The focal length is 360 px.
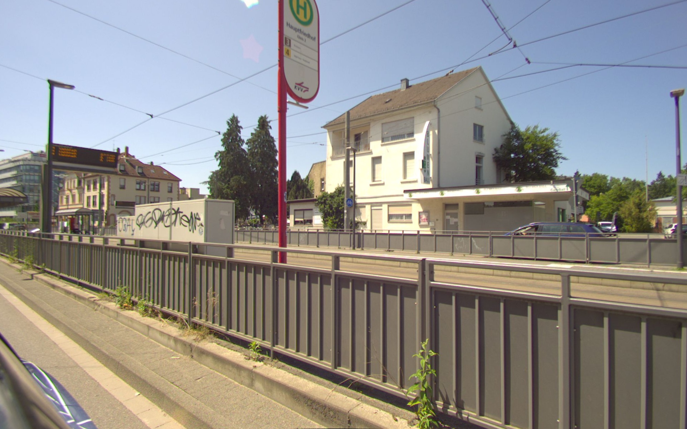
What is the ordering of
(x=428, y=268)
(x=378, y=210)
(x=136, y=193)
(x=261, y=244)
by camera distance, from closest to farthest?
(x=261, y=244) < (x=428, y=268) < (x=378, y=210) < (x=136, y=193)

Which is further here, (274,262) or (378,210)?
(378,210)

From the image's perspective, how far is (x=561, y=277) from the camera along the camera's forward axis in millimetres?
8908

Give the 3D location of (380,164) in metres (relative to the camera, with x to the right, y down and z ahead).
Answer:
(3.47, -3.88, 29.21)

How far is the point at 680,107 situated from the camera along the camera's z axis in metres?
9.47

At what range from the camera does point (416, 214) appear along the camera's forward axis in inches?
1054

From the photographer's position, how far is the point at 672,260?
962 centimetres

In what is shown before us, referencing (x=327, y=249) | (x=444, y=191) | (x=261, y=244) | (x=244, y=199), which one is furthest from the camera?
(x=244, y=199)

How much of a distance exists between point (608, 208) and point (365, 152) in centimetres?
5402

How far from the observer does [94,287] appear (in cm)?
603

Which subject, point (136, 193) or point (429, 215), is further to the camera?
point (136, 193)

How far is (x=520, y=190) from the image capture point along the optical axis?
20.2 meters

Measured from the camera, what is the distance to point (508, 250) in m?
12.3

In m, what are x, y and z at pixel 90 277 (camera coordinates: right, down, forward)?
(-4.28, 1.08, 6.17)

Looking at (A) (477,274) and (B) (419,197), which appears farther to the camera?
(B) (419,197)

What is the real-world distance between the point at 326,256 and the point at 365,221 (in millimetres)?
16071

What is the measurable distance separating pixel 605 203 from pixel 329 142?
5476cm

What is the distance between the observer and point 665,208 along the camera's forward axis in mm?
71476

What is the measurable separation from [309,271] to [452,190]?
47.2 ft

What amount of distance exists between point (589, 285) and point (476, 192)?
547 inches

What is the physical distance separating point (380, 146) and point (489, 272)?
66.3 feet

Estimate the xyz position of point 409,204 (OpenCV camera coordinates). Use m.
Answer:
(5.41, -0.66, 27.18)

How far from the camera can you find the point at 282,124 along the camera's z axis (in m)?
3.31
